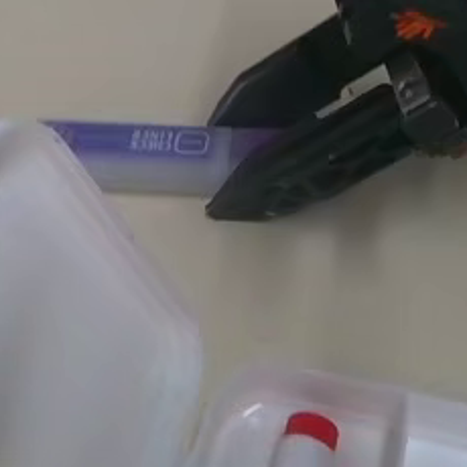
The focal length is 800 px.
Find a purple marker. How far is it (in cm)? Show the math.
Position in the image: (128, 157)
Edges: (157, 192), (160, 127)
Span in the image = √((160 − 157)² + (192 − 127)²) = 65 px
Actual span ≈ 2.3 cm
Distance from the camera = focal length × actual span / span in the image = 800 × 2.3 / 65 = 28.3 cm
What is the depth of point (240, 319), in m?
0.233
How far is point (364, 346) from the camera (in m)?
0.225
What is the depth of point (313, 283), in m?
0.241
